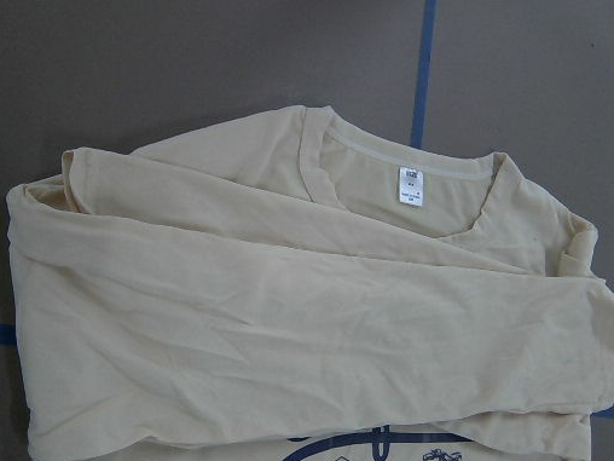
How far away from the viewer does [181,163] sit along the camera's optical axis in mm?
316

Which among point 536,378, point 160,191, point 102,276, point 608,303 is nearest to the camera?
point 102,276

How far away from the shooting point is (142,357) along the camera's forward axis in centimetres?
29.4

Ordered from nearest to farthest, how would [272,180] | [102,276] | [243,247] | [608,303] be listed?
[102,276]
[243,247]
[272,180]
[608,303]

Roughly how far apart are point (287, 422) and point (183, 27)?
0.804 ft

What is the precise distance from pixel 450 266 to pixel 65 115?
0.271m

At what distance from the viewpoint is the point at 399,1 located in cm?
42.5

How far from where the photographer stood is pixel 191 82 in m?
0.338

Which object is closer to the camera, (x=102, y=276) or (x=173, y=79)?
(x=102, y=276)

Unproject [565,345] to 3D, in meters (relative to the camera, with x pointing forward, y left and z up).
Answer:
(0.433, -0.197, -0.088)

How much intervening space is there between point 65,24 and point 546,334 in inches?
15.33

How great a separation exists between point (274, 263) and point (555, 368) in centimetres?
23.8

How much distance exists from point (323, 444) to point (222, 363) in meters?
0.086

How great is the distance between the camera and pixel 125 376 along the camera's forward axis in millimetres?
290

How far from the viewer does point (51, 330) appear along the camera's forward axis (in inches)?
10.70

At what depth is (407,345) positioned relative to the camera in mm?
378

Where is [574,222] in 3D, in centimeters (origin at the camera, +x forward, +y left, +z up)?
(47.9, -22.4, 0.7)

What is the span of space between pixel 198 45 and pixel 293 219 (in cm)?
12.0

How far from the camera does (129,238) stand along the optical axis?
0.291 meters

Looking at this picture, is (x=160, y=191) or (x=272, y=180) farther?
(x=272, y=180)

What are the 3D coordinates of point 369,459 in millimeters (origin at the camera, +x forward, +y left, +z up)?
(358, -40, -147)

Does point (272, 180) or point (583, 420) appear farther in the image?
point (583, 420)

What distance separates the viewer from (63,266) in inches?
10.85
